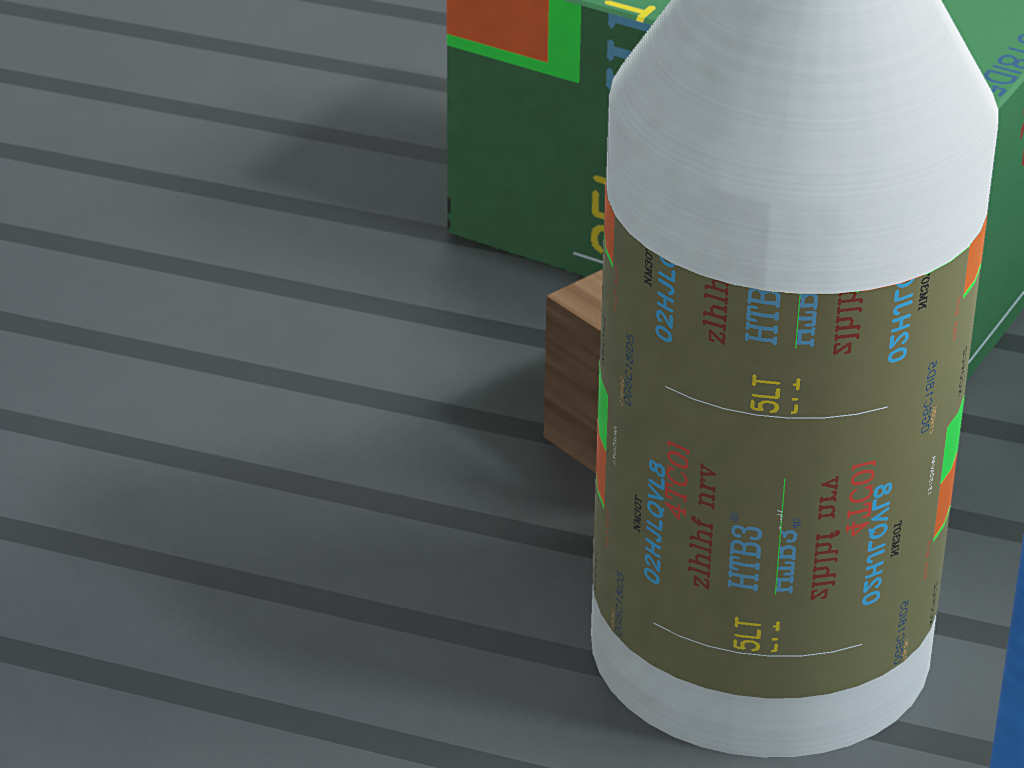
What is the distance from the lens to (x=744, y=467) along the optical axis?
49.5 cm

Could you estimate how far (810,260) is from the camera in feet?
1.536

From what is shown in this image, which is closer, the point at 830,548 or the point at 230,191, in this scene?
the point at 830,548

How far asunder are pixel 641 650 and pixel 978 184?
11.4cm

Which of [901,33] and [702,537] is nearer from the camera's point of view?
[901,33]

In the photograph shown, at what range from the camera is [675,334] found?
0.487 m

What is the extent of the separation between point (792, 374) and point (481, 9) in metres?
0.190

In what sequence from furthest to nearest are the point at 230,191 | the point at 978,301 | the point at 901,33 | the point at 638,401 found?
the point at 230,191, the point at 978,301, the point at 638,401, the point at 901,33

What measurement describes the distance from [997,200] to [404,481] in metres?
0.143

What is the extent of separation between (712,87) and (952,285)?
0.187 ft

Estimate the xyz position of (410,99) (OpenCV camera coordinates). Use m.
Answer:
(-0.027, -0.075, 0.737)

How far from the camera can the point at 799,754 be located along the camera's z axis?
0.533 m

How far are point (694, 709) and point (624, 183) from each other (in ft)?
0.355

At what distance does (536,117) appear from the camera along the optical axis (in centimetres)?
65.0

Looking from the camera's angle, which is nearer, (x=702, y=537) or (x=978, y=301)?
(x=702, y=537)

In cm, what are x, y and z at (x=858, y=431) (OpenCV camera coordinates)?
(6.1, 0.8, 49.0)

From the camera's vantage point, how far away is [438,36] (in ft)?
2.512

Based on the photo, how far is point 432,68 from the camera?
29.57 inches

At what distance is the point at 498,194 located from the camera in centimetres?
66.8

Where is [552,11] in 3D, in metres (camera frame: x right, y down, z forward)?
(0.009, -0.084, 0.632)

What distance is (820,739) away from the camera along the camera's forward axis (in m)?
0.532

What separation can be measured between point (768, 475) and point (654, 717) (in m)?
0.067

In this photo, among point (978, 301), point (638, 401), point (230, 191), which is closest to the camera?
point (638, 401)
